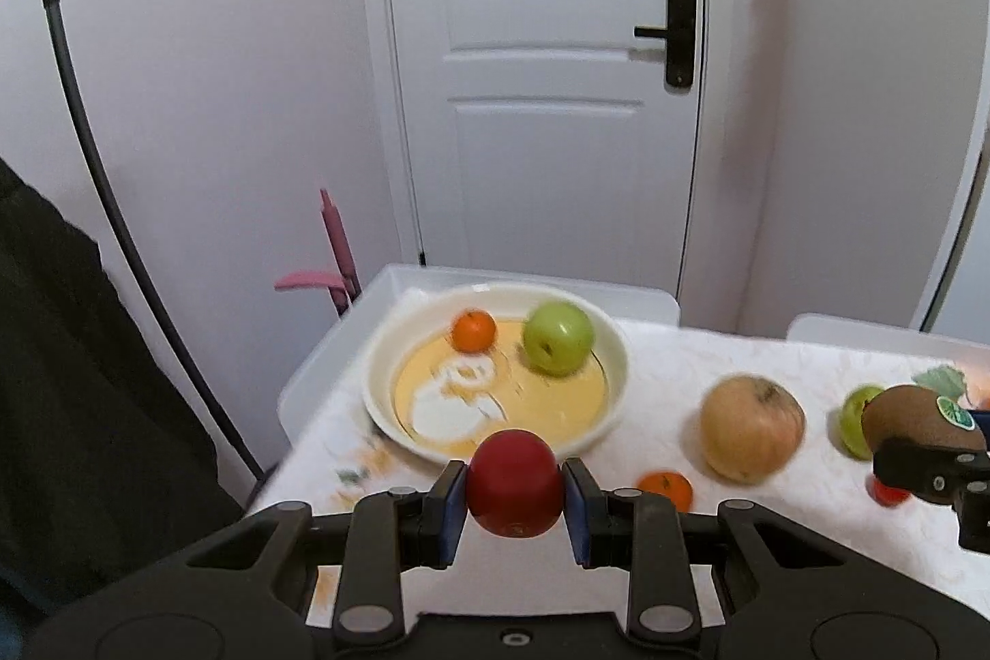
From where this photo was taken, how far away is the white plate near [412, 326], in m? I'd estimate 0.415 metres.
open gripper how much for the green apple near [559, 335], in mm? I'd put it at 52 millimetres.
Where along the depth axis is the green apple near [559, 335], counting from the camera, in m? Maybe 0.365 metres.
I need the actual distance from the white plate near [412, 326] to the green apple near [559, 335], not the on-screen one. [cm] That's roughly 12.8 centimetres.
